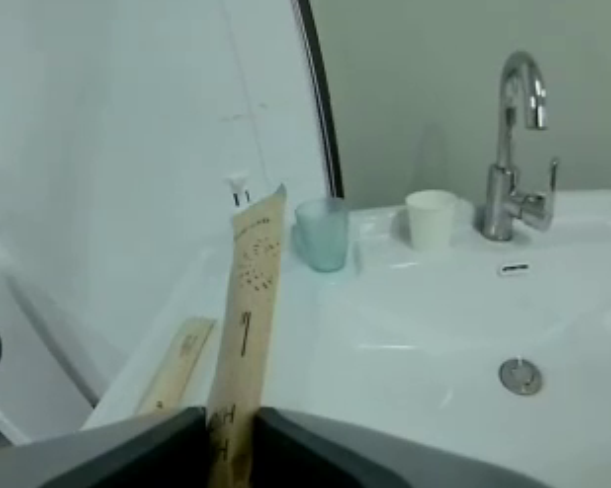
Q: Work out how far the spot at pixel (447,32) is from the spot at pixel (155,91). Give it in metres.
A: Somewhere around 0.558 m.
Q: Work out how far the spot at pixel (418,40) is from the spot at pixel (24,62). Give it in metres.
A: Somewhere around 0.796 m.
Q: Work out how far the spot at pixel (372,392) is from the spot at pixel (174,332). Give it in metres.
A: Somewhere around 0.275 m.
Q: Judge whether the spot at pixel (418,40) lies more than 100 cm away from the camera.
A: No
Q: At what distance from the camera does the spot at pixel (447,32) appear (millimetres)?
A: 514 mm from the camera.
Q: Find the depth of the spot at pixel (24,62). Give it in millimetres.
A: 400 mm.
